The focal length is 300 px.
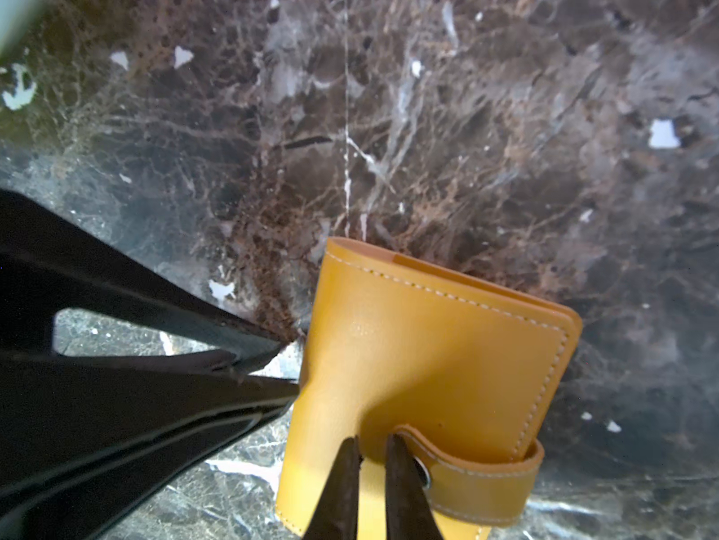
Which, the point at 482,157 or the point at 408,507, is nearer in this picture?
the point at 408,507

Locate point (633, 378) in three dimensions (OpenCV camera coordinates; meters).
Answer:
(0.082, 0.030, 0.086)

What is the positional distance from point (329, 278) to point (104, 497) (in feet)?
0.247

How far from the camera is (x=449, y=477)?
8.2 centimetres

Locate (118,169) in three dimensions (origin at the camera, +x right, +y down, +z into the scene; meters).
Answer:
(-0.098, -0.038, 0.128)

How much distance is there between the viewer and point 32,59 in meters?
0.130

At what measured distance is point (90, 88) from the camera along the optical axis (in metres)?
0.125

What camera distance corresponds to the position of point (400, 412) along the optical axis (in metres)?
0.090

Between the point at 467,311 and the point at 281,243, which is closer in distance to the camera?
the point at 467,311

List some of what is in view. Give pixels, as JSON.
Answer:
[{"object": "metal snap stud", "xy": [424, 477]}]

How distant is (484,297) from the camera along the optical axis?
0.257ft

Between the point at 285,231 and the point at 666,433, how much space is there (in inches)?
5.33

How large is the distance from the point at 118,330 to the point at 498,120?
176 millimetres

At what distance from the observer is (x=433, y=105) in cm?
9.0

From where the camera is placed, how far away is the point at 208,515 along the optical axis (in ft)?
0.493

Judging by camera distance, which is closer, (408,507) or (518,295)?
(408,507)

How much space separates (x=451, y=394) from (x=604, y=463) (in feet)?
0.194

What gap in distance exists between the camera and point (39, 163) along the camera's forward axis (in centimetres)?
14.0
